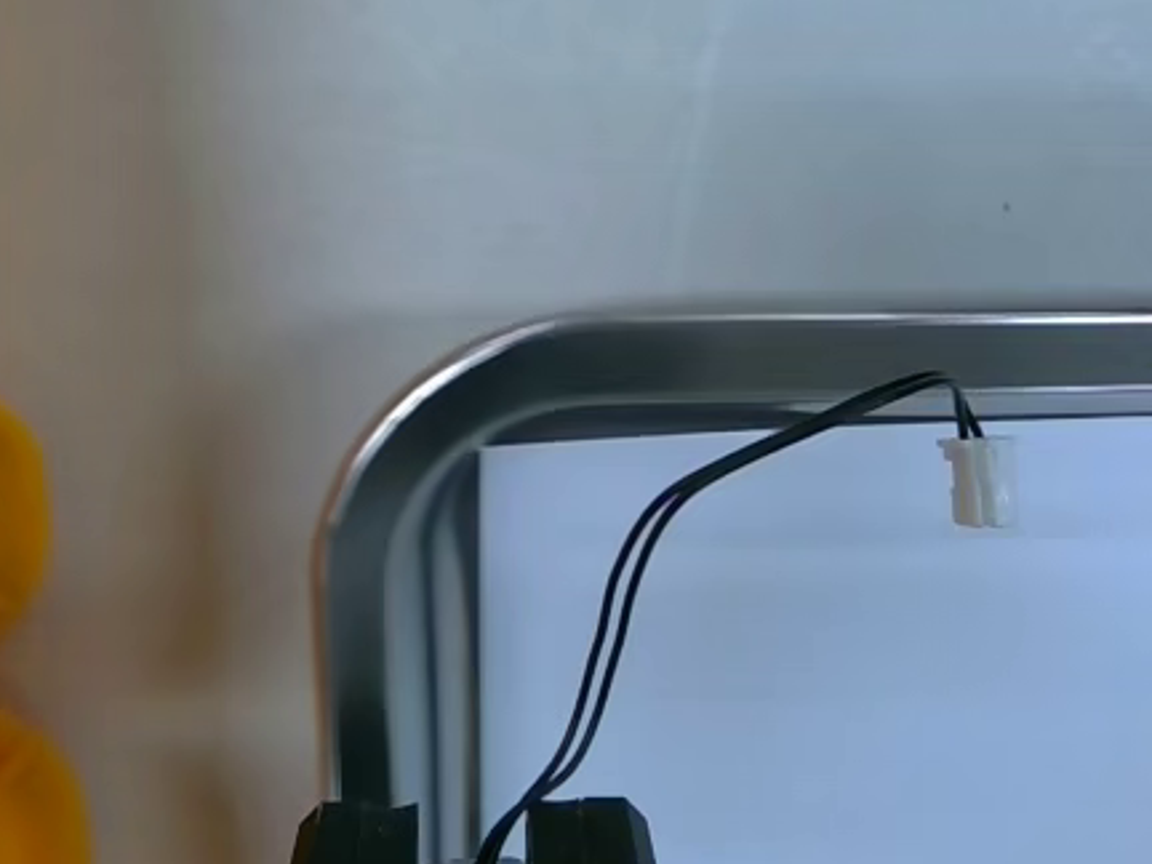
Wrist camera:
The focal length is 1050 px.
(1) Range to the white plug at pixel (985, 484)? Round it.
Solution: I'd say 17 centimeters.
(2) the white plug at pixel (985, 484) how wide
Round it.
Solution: Close to 1 centimeter.
